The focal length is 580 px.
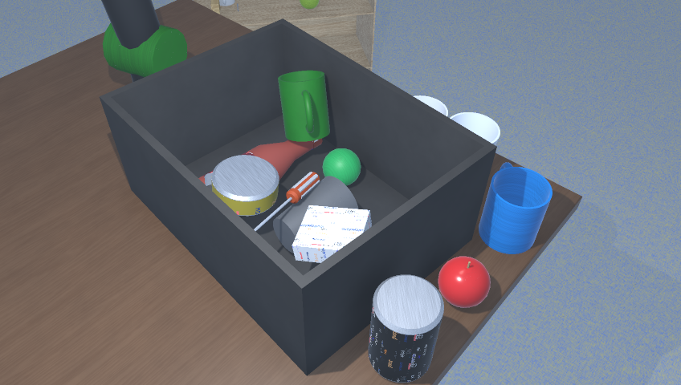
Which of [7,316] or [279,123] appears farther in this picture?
[279,123]

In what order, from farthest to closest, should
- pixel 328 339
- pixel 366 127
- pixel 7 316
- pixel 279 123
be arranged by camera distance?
pixel 279 123 → pixel 366 127 → pixel 7 316 → pixel 328 339

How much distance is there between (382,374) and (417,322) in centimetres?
10.6

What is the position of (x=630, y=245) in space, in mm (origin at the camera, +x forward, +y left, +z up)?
(2030, -1013, -184)

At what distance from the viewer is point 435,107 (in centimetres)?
91.0

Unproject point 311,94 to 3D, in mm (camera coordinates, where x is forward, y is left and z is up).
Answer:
(817, 40, 138)

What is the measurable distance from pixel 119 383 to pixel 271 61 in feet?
1.668

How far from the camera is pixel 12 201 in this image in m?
0.844

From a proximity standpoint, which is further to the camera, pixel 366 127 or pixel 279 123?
pixel 279 123

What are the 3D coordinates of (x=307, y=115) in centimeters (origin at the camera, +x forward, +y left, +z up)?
(79.0, 4.5, 10.5)

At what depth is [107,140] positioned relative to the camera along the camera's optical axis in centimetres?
94.1

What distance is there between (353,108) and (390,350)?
373 mm

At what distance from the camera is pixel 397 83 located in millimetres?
2693

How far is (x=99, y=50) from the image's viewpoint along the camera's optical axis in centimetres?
112.8

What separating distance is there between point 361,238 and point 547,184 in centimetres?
30.8

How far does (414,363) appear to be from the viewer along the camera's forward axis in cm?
62.3

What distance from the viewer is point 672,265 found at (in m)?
1.971

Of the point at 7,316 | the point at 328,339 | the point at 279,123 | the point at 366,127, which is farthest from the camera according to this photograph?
the point at 279,123

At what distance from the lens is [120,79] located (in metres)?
1.061

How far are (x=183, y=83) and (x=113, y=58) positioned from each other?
15.7 cm

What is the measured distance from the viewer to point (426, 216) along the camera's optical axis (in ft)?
2.135

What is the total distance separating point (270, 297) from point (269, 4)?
1.804m
